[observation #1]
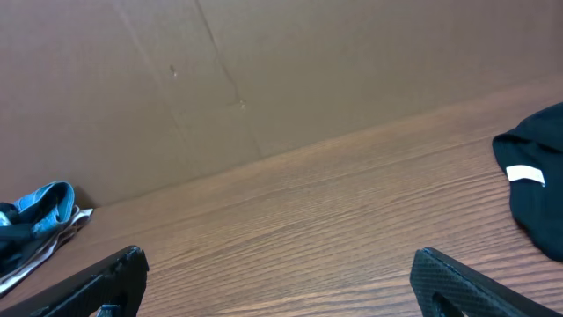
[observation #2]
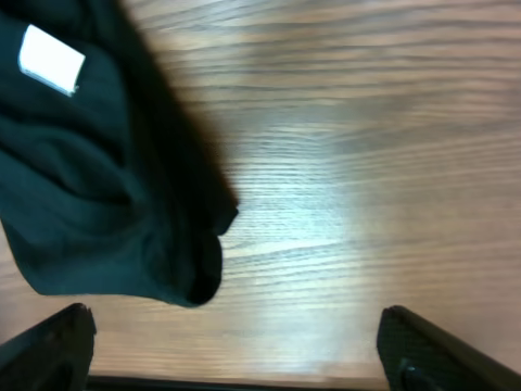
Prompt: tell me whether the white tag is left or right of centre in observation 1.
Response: right

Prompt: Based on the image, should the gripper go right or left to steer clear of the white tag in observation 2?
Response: right

